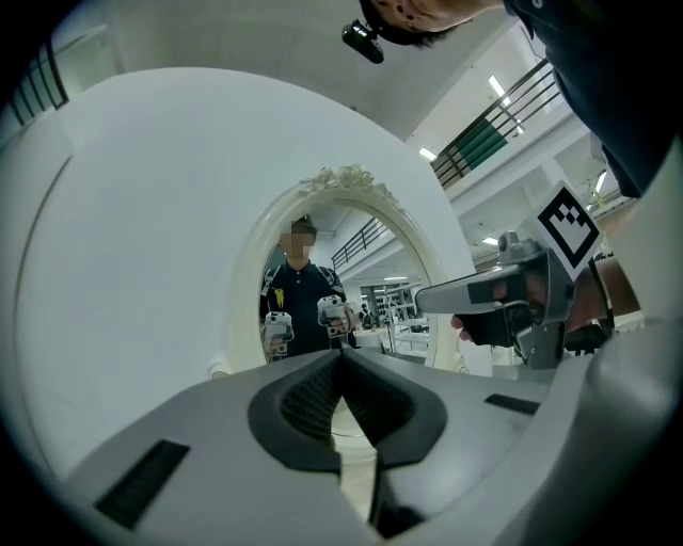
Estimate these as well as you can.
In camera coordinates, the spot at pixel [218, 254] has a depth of 269 mm.
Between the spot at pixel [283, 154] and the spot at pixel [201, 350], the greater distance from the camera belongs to the spot at pixel [283, 154].
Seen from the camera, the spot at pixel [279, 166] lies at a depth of 400 mm.
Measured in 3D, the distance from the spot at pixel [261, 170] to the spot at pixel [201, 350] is 443 mm.
